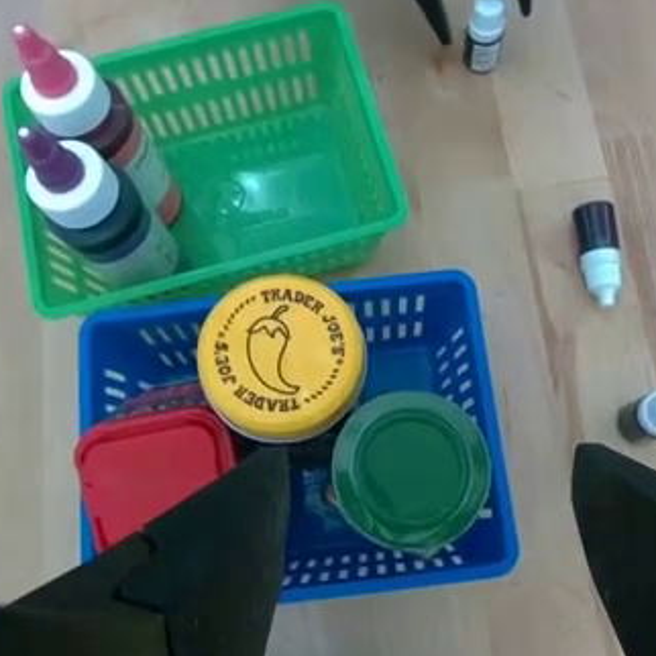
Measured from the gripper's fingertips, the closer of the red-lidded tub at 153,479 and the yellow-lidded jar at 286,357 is the yellow-lidded jar.
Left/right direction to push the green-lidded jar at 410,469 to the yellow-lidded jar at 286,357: left.
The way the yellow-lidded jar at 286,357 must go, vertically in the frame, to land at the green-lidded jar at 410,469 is down.
